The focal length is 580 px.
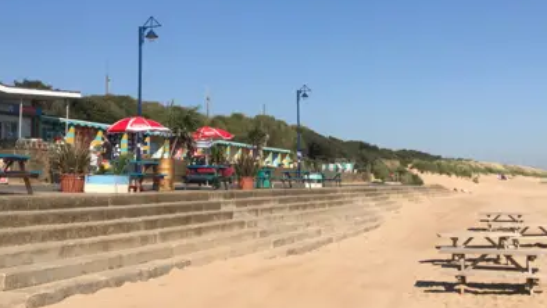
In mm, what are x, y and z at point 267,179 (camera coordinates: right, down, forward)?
(-176, 748, 16806)

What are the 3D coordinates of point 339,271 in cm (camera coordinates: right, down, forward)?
(103, 182, 897)

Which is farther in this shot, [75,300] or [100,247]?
[100,247]

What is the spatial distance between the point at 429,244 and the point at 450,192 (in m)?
24.8

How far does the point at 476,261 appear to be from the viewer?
953 centimetres

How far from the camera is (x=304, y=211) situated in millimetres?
13976

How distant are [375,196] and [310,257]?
1185 cm

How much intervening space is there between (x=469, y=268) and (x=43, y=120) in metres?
21.1

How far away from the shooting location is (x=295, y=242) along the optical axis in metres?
11.2

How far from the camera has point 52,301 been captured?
562 cm

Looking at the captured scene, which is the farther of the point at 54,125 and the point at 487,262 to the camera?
the point at 54,125

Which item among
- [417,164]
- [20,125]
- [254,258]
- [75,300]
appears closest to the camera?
[75,300]

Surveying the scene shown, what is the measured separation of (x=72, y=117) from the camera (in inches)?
1362

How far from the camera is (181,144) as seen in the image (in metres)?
24.8

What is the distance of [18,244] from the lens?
20.7ft

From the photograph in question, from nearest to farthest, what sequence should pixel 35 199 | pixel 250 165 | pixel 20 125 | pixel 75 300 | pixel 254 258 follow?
pixel 75 300
pixel 35 199
pixel 254 258
pixel 250 165
pixel 20 125

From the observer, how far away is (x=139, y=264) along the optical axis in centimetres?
738

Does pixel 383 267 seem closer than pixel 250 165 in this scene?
Yes

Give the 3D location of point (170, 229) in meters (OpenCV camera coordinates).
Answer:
(-1.53, 1.13, 8.64)

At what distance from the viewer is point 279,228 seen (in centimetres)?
1157

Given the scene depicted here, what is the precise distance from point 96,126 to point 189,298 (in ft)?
63.3

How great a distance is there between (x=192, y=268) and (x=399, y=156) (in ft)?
222

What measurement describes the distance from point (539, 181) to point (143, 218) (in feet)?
184
